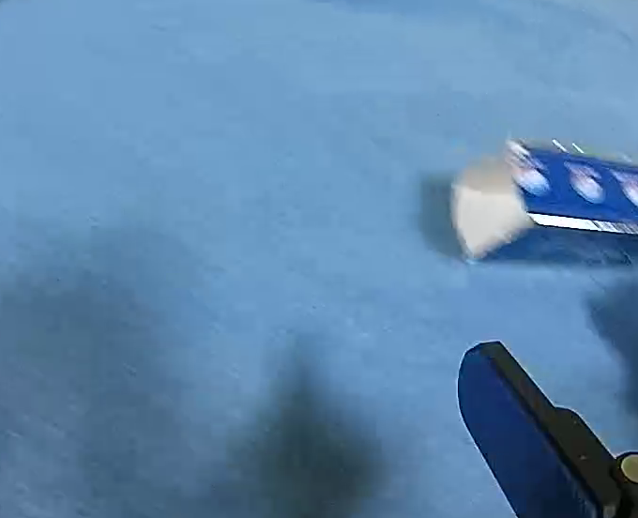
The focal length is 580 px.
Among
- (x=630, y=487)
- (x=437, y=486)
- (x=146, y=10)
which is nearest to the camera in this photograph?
(x=630, y=487)

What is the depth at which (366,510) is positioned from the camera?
16.6cm

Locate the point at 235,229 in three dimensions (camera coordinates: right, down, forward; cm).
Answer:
(-3.4, -1.2, 23.2)

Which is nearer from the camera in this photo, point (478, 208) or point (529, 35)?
point (478, 208)

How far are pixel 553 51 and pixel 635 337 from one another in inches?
9.36

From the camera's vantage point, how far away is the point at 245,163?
259 millimetres

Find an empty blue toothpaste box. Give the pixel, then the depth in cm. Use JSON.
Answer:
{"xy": [573, 214], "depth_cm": 19.2}

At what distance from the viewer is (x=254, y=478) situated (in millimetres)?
168

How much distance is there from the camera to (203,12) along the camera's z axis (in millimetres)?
349

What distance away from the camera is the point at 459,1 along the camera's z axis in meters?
0.400

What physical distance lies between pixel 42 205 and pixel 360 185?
0.141 m

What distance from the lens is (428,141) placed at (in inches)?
11.32

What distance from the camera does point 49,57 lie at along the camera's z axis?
299 millimetres

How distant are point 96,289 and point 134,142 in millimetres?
89

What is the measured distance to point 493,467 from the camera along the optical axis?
3.92 inches

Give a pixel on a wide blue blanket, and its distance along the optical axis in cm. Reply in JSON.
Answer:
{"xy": [174, 120], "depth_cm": 27.3}

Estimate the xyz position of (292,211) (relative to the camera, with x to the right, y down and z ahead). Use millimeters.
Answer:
(-11, -20, 243)

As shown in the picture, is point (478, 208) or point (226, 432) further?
point (478, 208)

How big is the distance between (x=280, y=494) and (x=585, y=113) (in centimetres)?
28.5
